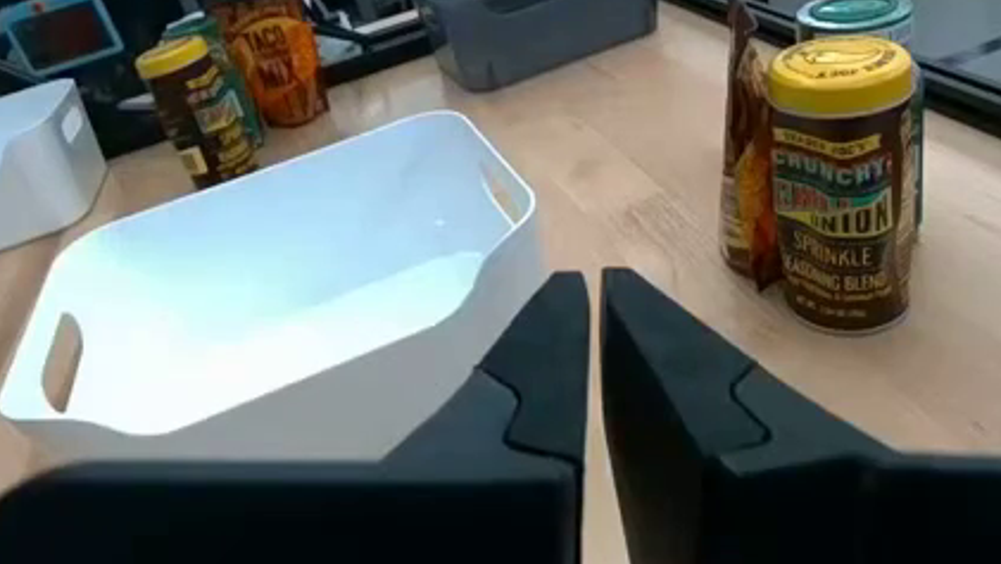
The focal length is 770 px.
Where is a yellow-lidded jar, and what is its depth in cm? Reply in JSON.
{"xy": [840, 79], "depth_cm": 25.9}
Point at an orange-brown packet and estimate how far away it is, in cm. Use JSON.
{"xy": [745, 222], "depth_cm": 32.5}
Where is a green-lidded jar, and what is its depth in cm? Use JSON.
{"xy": [869, 10], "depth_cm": 31.0}
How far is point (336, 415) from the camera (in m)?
0.272
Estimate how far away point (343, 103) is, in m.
0.682
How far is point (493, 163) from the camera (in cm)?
34.6
